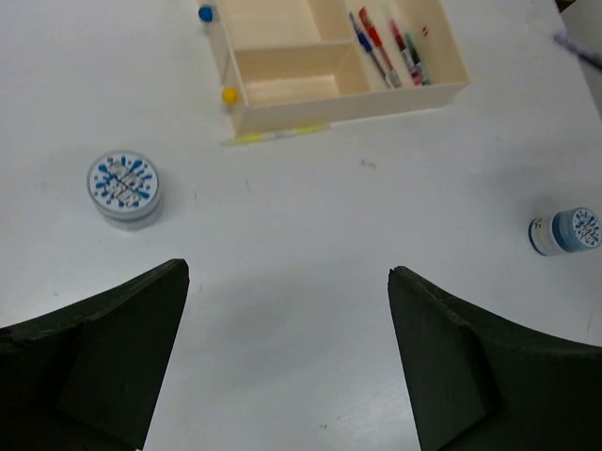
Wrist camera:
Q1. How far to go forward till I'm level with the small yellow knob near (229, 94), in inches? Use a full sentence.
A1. Ignoring sideways offset, the small yellow knob near (229, 94) is ahead of the fingertips along the approach axis by 12.1 inches.

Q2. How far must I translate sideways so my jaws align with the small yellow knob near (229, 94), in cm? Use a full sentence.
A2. The arm's lateral step to align the jaws with the small yellow knob near (229, 94) is 8.0 centimetres to the left.

